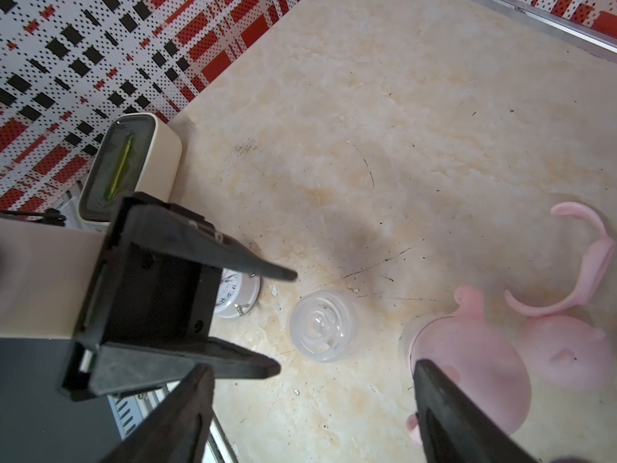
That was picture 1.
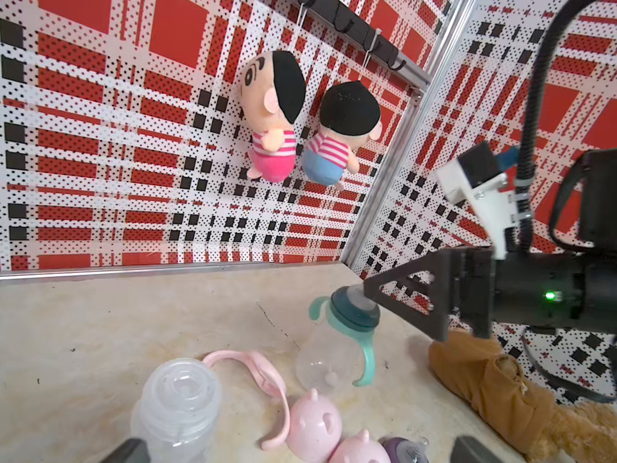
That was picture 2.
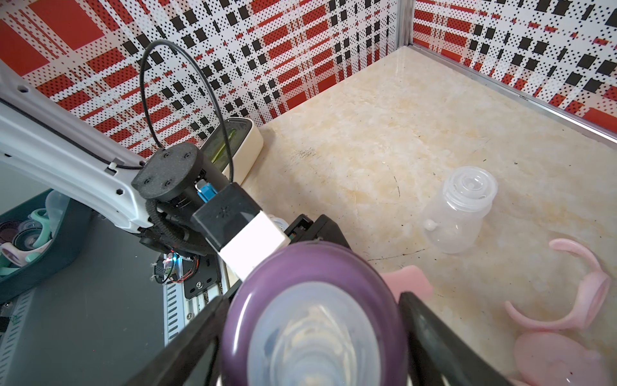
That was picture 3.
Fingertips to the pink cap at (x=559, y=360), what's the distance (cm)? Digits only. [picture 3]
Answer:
32.5
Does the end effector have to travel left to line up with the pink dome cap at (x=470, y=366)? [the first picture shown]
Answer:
Nope
